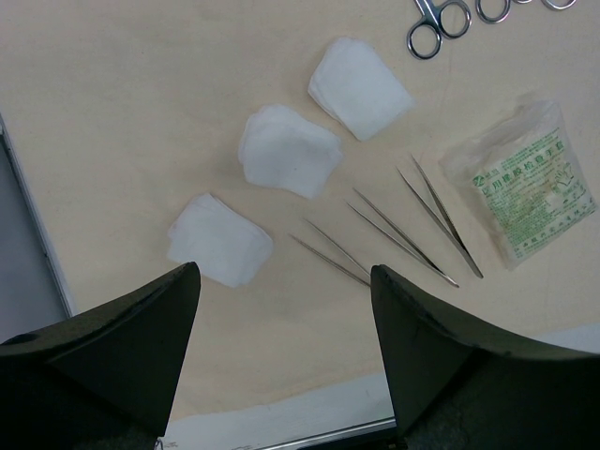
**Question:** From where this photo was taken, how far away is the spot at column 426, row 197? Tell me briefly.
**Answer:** 31.2 centimeters.

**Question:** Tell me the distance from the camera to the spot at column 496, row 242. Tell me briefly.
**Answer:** It's 32.7 centimeters away.

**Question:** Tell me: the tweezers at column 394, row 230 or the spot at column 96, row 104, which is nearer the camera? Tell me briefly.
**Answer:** Looks like the spot at column 96, row 104.

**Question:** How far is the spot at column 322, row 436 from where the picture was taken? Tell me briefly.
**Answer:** Somewhere near 36.2 centimeters.

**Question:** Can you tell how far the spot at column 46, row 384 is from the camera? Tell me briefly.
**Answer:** I'd estimate 6.0 centimeters.

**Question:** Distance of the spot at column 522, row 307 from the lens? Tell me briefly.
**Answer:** 34.6 centimeters from the camera.

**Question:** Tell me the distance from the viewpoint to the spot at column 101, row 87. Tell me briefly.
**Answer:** Depth: 26.5 centimeters.

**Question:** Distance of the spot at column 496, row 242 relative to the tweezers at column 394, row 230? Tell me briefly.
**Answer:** approx 9.6 centimeters

